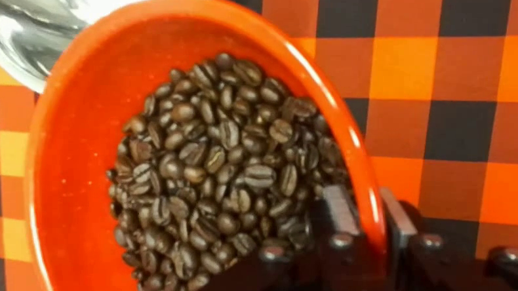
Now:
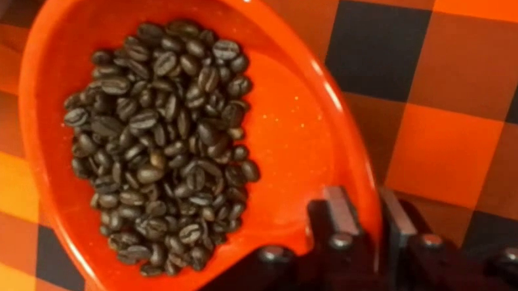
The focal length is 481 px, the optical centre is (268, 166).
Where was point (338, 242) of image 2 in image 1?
on the gripper
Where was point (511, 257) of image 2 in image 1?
on the gripper
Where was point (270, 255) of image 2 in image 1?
on the gripper
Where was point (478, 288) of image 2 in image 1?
on the gripper
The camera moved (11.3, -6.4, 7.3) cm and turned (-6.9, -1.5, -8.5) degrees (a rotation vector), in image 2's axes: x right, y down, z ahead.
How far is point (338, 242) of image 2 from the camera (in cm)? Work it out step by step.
Same point in image 1: it moves with the camera, so can't triangulate
Estimated depth ≈ 12.8 cm
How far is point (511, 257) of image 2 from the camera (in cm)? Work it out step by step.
Same point in image 1: it moves with the camera, so can't triangulate
Estimated depth ≈ 12.1 cm
